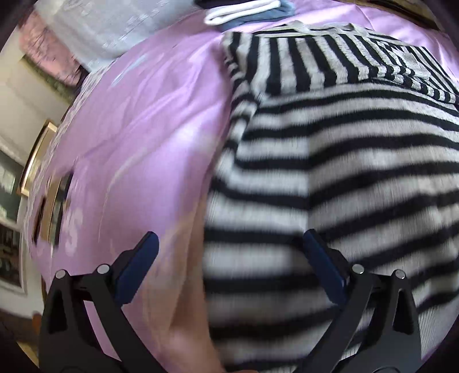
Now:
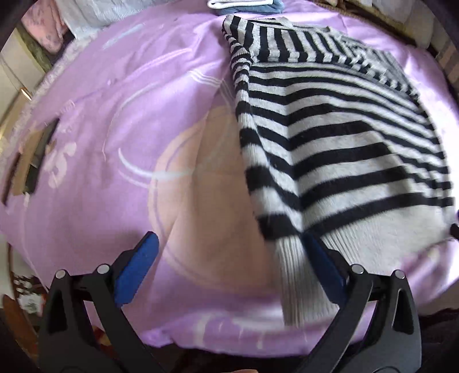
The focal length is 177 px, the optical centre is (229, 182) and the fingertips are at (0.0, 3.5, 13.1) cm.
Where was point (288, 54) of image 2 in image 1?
[308, 80]
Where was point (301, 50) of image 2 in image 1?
[326, 67]
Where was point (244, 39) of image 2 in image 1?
[246, 65]
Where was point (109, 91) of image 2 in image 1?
[106, 151]
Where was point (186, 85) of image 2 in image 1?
[175, 150]
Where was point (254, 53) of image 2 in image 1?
[260, 87]
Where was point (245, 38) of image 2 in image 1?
[247, 63]
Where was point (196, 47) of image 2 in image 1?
[193, 84]
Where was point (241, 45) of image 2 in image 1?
[243, 77]
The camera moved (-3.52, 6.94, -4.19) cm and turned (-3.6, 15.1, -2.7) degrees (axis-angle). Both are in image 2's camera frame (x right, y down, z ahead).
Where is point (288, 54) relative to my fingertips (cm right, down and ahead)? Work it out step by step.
In image 1: (308, 80)
Lens distortion: too large to triangulate
Depth ≈ 18.0 cm
Right of the camera ≈ 7.8 cm
Down from the camera ≈ -17.0 cm
From the fingertips = (right, down, depth) − fingertips = (7.8, -17.0, 18.0) − (0.0, 3.5, 13.1) = (7.8, -20.5, 4.9) cm
Between the fingers? no
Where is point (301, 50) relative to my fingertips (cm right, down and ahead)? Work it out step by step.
In image 1: (326, 67)
Lens distortion: significant, but it mostly cancels in the depth
Corrected for the turn = (326, 67) rotated by (3.6, -15.1, 2.7) degrees = (279, 67)
Parallax in x = 279 − 301 = -22 px
Pixels from centre = 279 − 229 = 50 px
Depth = (focal length × move right − pixels from centre × move ahead) / parallax = (177 × (-3.52) − 50 × (-4.19)) / (-22) = (-623.04 − (-209.5)) / (-22) = -413.54 / (-22) = 18.8 cm
Right of the camera ≈ 10.6 cm
Down from the camera ≈ -19.4 cm
From the fingertips = (right, down, depth) − fingertips = (10.6, -19.4, 18.8) − (0.0, 3.5, 13.1) = (10.6, -22.9, 5.7) cm
Between the fingers? no
